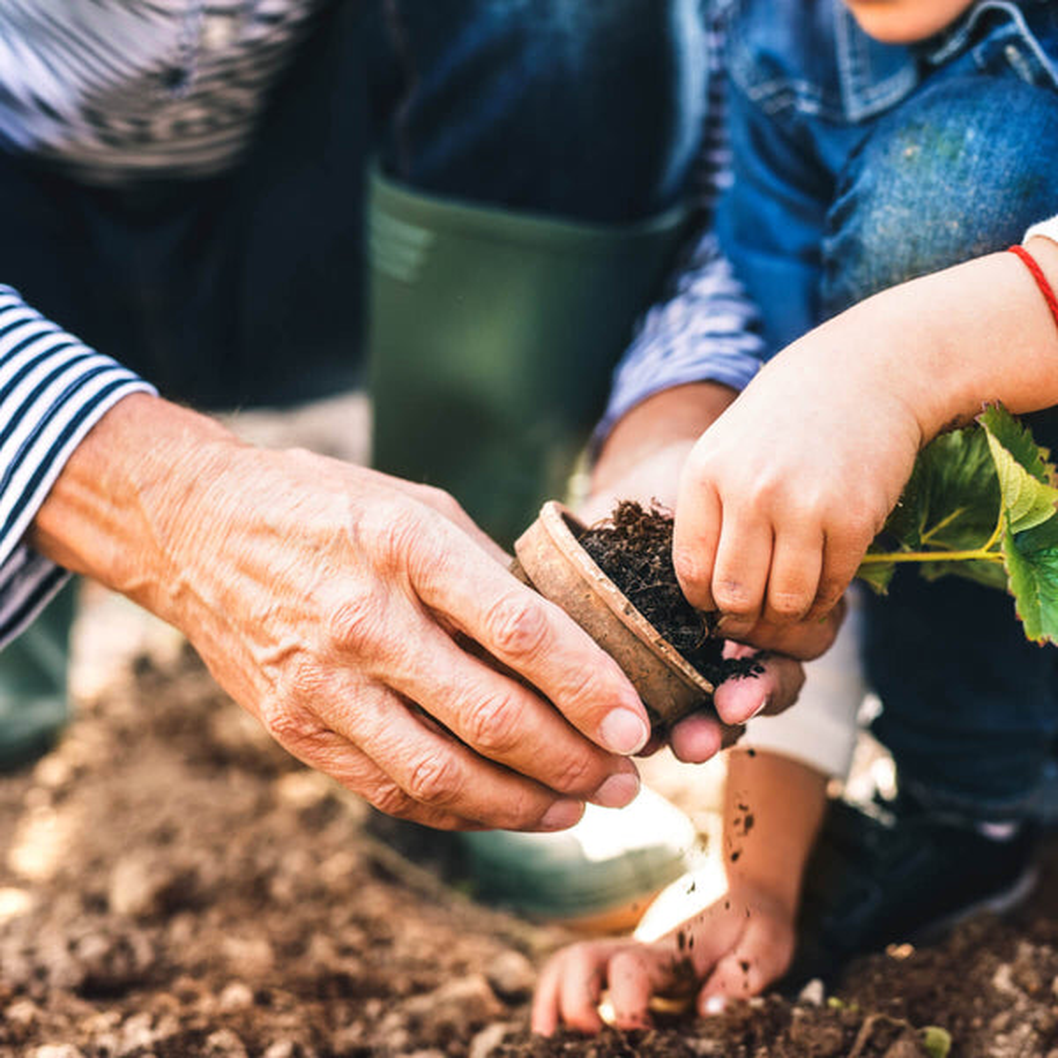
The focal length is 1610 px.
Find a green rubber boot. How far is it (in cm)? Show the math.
Position in the image: (512, 450)
Edges: (475, 207), (591, 926)
Apparent size = √((591 - 475)² + (926 - 207)²) = 728 px
Real size ≈ 31.8 cm
Distance = focal length · real size / apparent size = 1610 · 31.8 / 728 = 70.3 cm
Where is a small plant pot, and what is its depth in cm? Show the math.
Position in the image: (610, 618)
Edges: (529, 526), (725, 745)
Apparent size = √((725 - 529)² + (745 - 526)²) = 294 px
Real size ≈ 8.6 cm
Distance = focal length · real size / apparent size = 1610 · 8.6 / 294 = 47.1 cm
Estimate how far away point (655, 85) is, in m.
0.685
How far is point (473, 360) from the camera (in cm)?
70.5
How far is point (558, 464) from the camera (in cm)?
72.6
